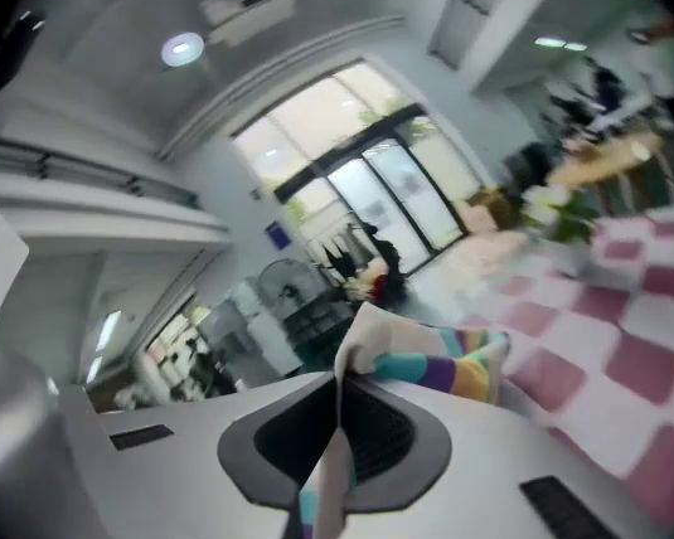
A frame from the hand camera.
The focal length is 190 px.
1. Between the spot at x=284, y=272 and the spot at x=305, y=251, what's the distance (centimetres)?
49.3 cm
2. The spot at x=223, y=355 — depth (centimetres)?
280.9 cm
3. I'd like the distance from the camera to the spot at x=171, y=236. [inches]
72.0 in
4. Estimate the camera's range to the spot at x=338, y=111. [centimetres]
317.2 cm
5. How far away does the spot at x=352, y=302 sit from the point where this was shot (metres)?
2.820 m
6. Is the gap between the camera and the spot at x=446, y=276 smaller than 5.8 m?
Yes
